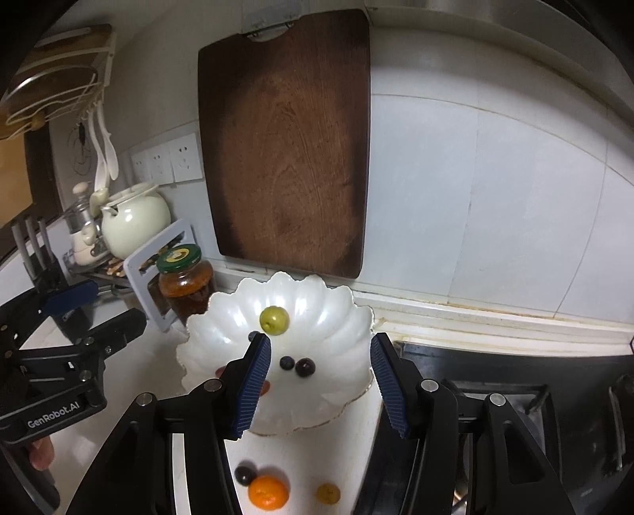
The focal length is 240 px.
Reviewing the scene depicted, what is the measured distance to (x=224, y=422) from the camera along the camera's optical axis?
0.204 ft

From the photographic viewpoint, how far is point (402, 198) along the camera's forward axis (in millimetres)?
312

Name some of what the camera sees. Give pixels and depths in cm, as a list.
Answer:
- larger dark grape [305,367]: 31.3 cm

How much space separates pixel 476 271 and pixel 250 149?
38.8 cm

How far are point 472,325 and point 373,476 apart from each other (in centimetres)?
30.0

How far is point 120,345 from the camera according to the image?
0.324ft

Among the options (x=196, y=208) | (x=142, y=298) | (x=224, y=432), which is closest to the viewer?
(x=224, y=432)

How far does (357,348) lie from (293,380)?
0.334 feet

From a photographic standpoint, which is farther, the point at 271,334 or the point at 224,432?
the point at 271,334

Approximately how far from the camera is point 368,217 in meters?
0.345

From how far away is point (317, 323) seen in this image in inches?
15.95

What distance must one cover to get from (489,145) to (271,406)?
0.444m

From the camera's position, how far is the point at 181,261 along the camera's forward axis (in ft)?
1.105

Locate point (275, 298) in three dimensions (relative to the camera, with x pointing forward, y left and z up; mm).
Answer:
(424, 77, -45)

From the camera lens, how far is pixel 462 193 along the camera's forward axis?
0.907ft

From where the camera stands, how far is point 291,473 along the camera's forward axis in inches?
8.31

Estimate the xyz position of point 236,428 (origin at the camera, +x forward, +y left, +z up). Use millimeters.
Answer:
(63, 26, -49)

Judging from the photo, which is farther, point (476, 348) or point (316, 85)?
point (476, 348)
